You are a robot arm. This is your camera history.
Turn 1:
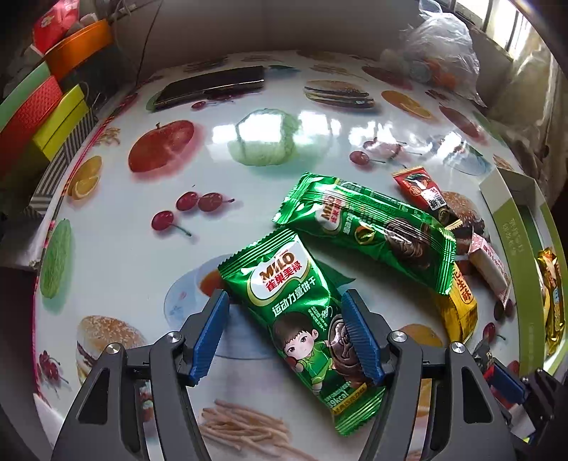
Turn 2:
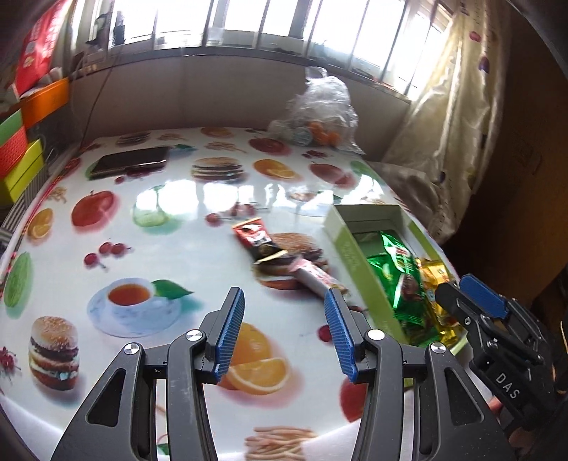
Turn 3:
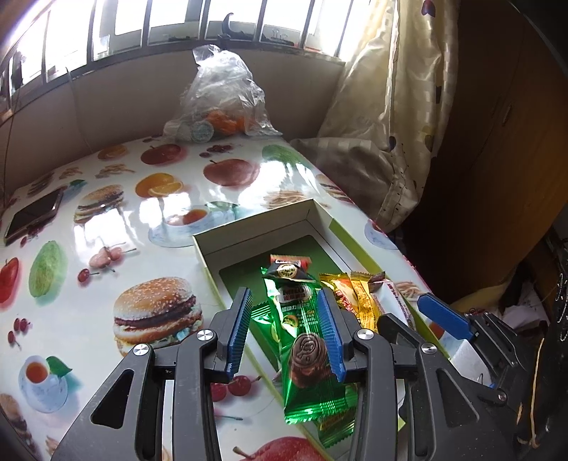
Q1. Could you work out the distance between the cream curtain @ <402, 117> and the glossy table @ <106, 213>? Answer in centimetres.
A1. 67.6 cm

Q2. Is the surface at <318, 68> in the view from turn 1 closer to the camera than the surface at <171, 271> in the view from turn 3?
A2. No

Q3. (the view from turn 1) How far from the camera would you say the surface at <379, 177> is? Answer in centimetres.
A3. 16.8 cm

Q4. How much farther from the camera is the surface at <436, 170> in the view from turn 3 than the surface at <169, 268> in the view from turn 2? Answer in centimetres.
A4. 34.4 cm

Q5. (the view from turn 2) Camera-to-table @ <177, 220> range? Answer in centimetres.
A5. 26.1 cm

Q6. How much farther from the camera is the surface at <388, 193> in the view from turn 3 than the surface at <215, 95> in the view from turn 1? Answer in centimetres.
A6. 33.0 cm

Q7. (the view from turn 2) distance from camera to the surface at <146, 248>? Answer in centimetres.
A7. 22.2 cm

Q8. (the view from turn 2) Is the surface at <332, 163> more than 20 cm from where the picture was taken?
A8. Yes

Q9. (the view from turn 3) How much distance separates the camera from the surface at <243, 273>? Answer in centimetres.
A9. 21.6 cm

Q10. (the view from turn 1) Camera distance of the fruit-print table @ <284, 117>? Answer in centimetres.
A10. 20.4 cm

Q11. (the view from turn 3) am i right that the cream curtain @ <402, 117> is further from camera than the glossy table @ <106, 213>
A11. Yes

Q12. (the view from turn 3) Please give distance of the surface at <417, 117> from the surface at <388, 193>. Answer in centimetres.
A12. 24.3 cm

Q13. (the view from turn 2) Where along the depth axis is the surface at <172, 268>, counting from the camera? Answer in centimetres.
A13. 21.5 cm

